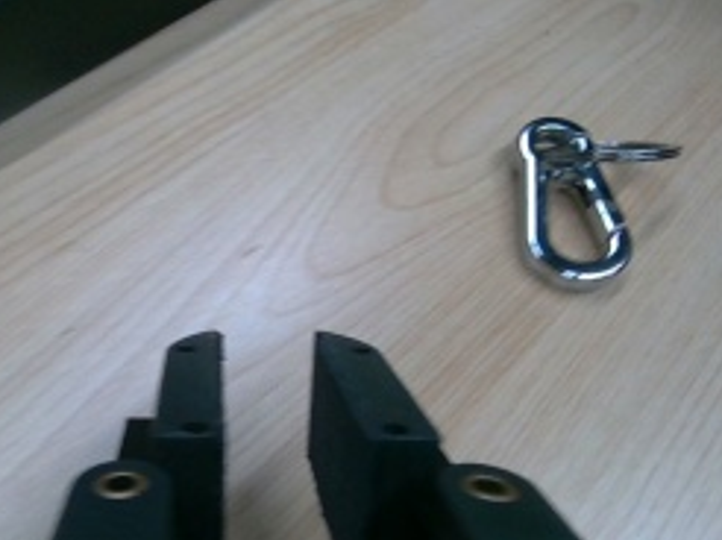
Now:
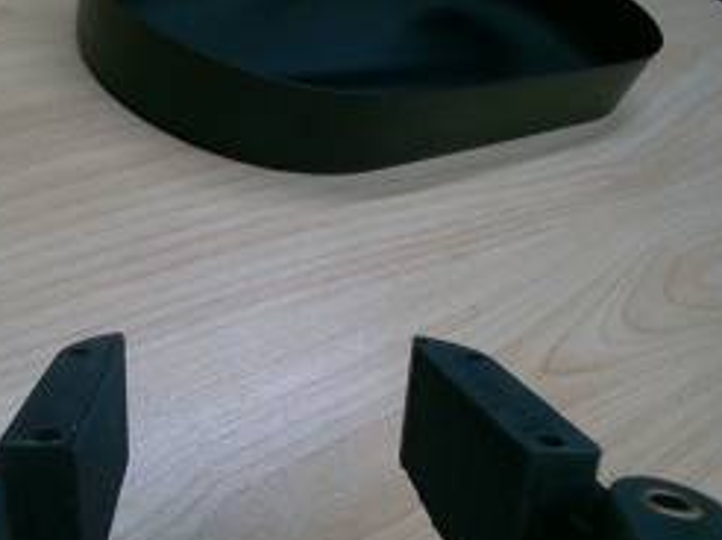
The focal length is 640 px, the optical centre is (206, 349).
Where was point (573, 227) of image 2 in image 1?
[256, 131]
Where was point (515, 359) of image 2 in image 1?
[119, 398]
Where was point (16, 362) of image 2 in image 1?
out of view
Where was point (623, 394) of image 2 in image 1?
[283, 399]
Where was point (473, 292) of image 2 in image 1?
[77, 300]
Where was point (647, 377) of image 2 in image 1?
hidden
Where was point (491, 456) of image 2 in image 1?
on the gripper
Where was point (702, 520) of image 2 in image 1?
on the gripper
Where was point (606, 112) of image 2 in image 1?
out of view
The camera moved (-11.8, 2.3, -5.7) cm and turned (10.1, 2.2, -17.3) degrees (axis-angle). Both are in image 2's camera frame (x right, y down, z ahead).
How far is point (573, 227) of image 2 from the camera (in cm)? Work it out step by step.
Same point in image 1: (256, 131)
Lens distortion: small
Corrected for the turn = (256, 131) rotated by (-10.1, -2.2, 17.3) degrees = (273, 270)
Disparity in x = 273 - 573 = -300 px
Pixels from centre = 273 - 206 = 67 px
Depth = (focal length * move right - pixels from centre * move ahead) / disparity = (640 * (-11.8) - 67 * (-5.7)) / (-300) = (-7552 - (-381.9)) / (-300) = -7170.1 / (-300) = 23.9 cm
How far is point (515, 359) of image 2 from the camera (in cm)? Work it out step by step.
Same point in image 1: (119, 398)
Lens distortion: small
Corrected for the turn = (119, 398) rotated by (-10.1, -2.2, 17.3) degrees = (63, 480)
Disparity in x = 63 - 515 = -452 px
Pixels from centre = 63 - 206 = -143 px
Depth = (focal length * move right - pixels from centre * move ahead) / disparity = (640 * (-11.8) - (-143) * (-5.7)) / (-452) = (-7552 - 815.1) / (-452) = -8367.1 / (-452) = 18.5 cm
